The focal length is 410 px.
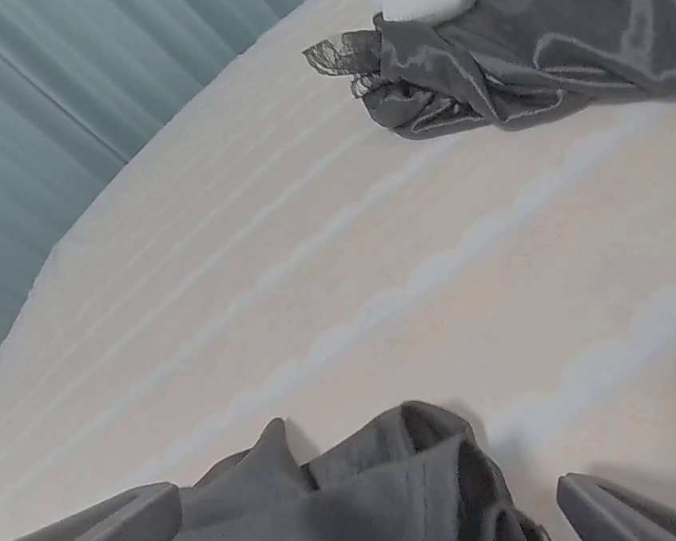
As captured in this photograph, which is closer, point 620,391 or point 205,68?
point 620,391

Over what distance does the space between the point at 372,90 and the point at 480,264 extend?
6.36 inches

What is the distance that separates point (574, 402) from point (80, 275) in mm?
768

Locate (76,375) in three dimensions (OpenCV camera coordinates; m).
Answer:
(-0.280, 0.109, 0.393)

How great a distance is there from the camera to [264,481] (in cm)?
13.5

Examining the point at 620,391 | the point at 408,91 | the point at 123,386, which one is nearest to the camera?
the point at 620,391

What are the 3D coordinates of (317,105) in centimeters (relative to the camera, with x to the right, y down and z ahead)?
(-2.0, -15.9, 38.6)

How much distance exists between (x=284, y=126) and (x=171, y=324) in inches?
8.90

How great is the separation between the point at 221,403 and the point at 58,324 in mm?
530

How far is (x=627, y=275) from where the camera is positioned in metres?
0.12

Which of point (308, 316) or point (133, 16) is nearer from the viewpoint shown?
point (308, 316)

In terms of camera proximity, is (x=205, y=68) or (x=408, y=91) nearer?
(x=408, y=91)

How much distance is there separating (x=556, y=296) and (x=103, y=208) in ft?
3.58

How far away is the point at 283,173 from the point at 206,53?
1.26 m

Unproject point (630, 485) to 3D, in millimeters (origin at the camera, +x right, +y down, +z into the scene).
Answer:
(76, 56, 86)

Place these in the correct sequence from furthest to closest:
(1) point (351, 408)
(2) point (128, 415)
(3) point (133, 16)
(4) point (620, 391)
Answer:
(3) point (133, 16), (2) point (128, 415), (1) point (351, 408), (4) point (620, 391)

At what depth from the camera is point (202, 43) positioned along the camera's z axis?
129.6 cm

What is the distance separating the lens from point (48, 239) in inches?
64.40

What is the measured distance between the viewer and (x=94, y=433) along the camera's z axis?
29.3cm

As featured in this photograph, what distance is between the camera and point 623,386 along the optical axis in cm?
10.1

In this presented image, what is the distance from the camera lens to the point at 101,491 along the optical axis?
0.789 feet

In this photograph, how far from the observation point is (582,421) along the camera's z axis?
10.3 centimetres

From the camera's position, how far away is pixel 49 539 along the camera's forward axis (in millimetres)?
58
